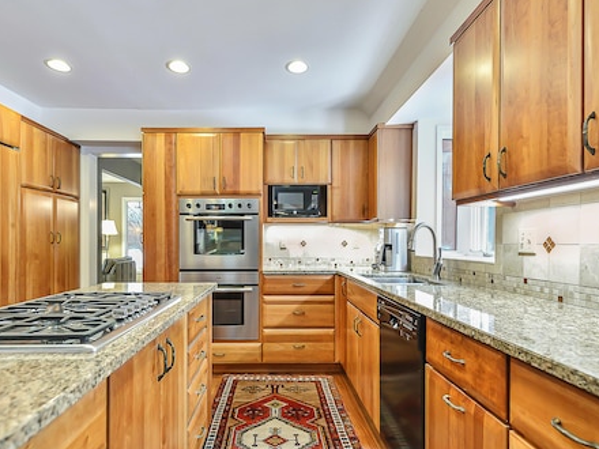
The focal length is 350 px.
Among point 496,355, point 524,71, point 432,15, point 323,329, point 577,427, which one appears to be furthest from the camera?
point 323,329

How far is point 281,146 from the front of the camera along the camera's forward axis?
3531 millimetres

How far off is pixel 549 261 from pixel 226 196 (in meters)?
2.52

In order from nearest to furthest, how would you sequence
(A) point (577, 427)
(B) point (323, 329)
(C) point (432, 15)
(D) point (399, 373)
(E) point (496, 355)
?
1. (A) point (577, 427)
2. (E) point (496, 355)
3. (D) point (399, 373)
4. (C) point (432, 15)
5. (B) point (323, 329)

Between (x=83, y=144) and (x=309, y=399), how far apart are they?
3321 millimetres

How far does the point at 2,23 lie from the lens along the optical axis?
226 cm

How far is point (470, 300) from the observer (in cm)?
153

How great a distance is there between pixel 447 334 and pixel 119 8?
245 centimetres

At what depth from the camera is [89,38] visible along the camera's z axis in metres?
2.43

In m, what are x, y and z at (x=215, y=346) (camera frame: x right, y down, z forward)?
(-0.76, 1.10, 3.08)

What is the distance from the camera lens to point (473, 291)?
5.86ft

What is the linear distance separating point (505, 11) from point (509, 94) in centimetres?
31

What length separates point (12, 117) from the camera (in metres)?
2.56

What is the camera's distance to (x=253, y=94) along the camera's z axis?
11.0 feet

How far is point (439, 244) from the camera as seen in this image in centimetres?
288

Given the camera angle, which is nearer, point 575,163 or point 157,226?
point 575,163

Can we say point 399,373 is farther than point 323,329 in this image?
No

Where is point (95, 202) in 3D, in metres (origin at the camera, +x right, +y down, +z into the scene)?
(-2.31, -0.24, 3.90)

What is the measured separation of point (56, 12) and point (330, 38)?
170 centimetres

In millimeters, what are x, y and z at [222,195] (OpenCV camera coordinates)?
(-736, -263, 3330)

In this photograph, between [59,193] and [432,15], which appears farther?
[59,193]

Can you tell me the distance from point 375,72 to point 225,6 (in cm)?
132

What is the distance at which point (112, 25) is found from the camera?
7.49 feet
